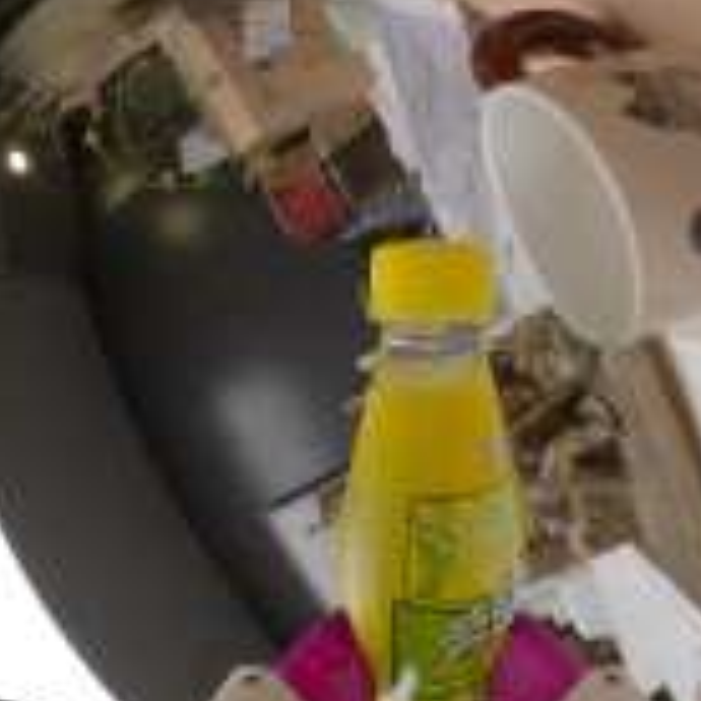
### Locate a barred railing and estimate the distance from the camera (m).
barred railing not found

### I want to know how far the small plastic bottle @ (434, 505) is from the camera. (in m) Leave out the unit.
0.09

